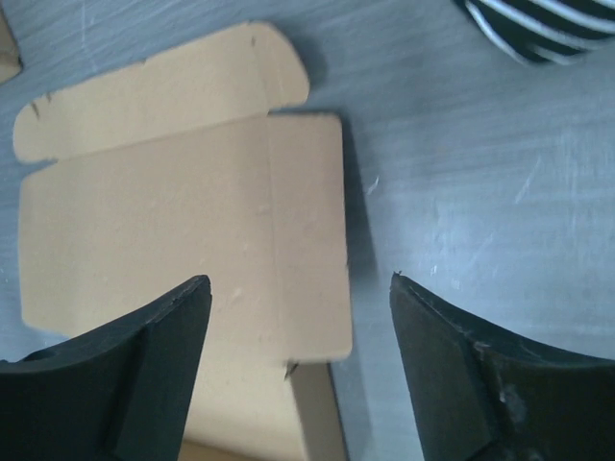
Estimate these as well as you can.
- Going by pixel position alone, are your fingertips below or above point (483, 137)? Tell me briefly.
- In the camera image, the fingertips are below point (483, 137).
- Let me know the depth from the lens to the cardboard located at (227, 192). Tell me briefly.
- Looks like 29.3 cm.
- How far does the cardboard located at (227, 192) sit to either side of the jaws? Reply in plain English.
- 5.6 cm to the left to line up with the cardboard located at (227, 192).
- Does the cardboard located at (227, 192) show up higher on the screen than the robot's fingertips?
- Yes.
